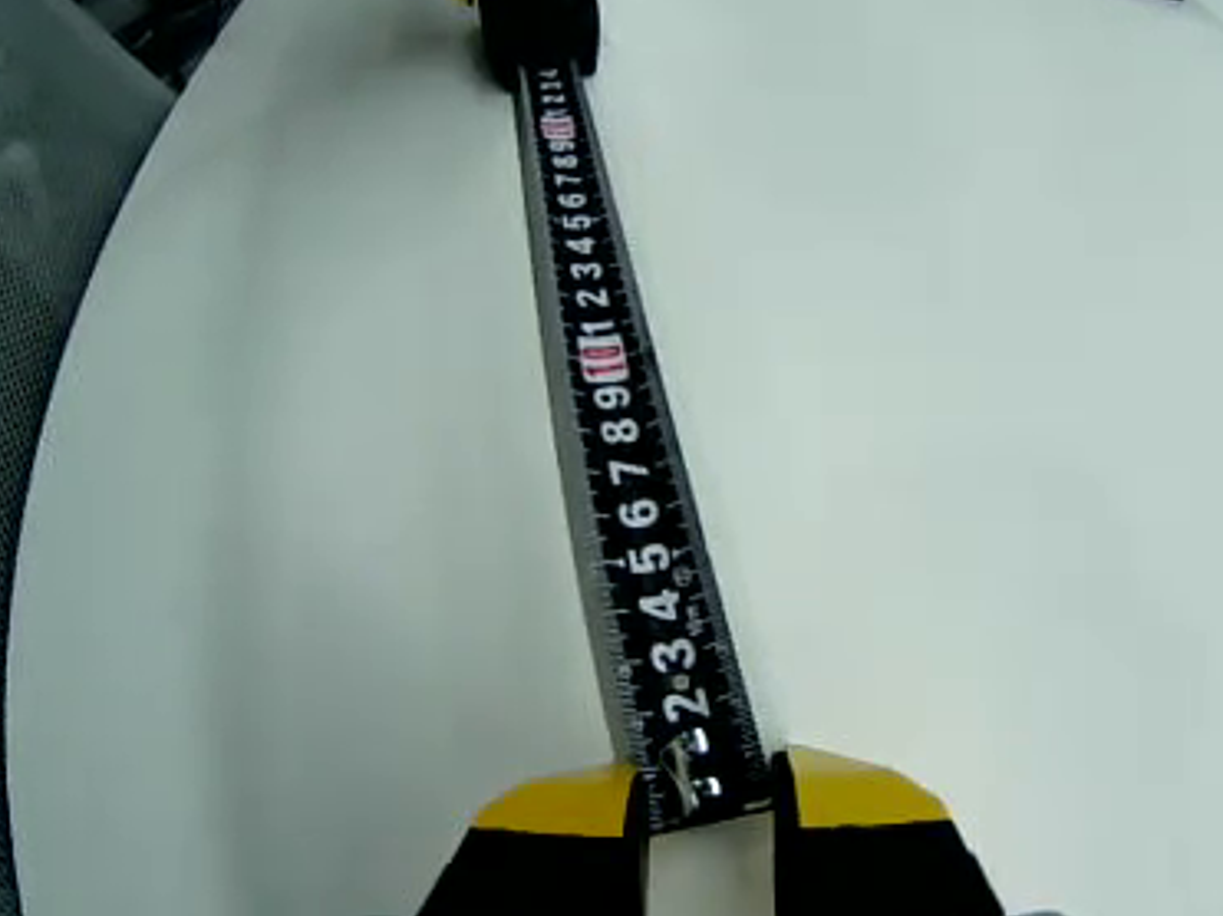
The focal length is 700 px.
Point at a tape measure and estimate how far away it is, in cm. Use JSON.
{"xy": [651, 598], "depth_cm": 13.2}
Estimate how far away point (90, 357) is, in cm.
18.7
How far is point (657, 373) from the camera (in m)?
0.161
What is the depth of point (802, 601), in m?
0.142
